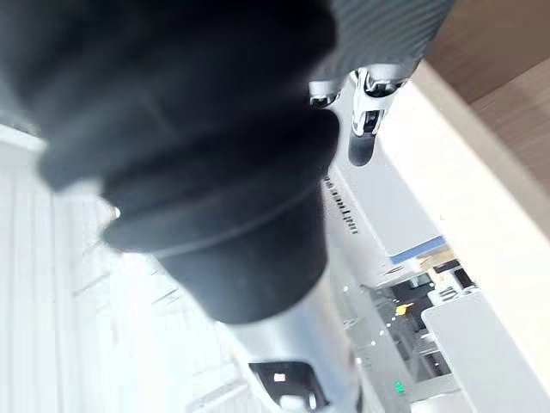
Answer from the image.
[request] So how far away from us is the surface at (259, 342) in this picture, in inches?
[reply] about 3.3 in
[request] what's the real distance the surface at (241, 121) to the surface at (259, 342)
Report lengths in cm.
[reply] about 6.7 cm
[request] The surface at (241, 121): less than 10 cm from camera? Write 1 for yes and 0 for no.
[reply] 1
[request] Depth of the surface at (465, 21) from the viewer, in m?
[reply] about 0.295 m
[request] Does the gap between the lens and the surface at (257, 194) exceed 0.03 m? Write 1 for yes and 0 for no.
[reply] 1
